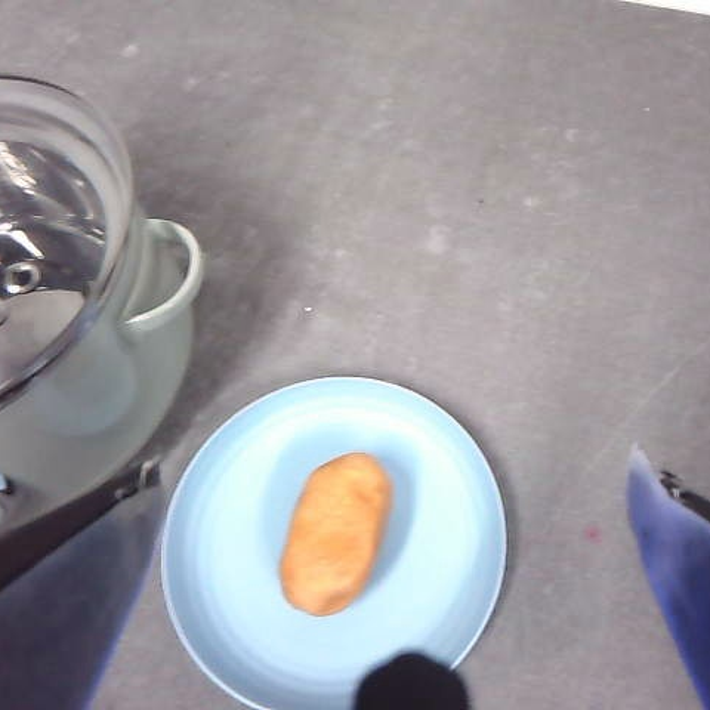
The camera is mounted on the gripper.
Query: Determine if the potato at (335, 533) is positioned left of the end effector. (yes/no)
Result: Yes.
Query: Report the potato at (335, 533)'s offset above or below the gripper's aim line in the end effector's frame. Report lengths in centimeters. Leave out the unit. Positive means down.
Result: +14.6
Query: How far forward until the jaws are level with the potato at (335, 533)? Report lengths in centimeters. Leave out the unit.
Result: 18.2
